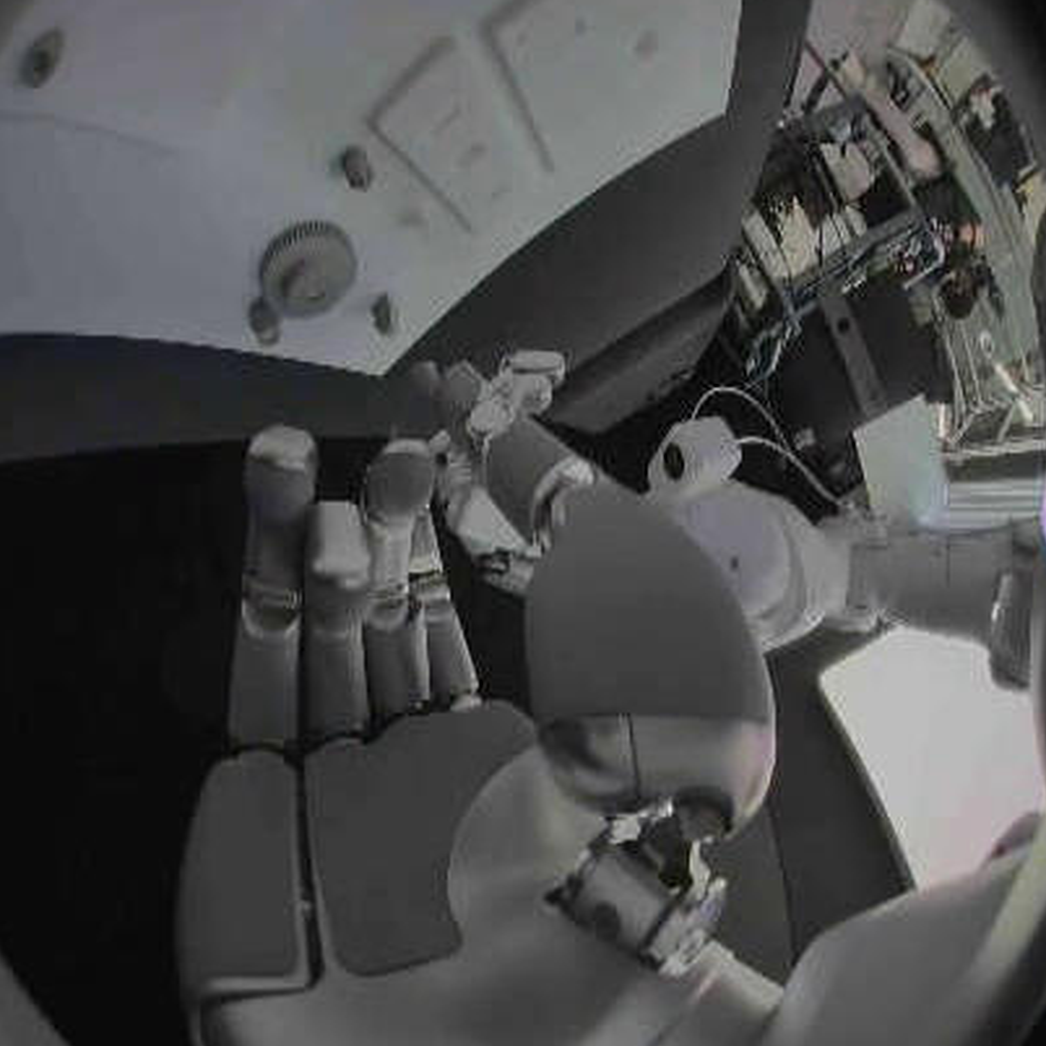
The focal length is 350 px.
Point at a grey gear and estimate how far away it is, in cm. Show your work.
Location: (303, 269)
Opposite edges: (308, 222), (308, 318)
Span in pixels = 318 − 222 = 96 px
Physical span ≈ 4.9 cm
Depth = focal length × physical span ÷ span in pixels = 350 × 4.9 ÷ 96 = 17.9 cm
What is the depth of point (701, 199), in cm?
28.8
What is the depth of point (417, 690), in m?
0.10
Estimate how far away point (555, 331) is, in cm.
47.7
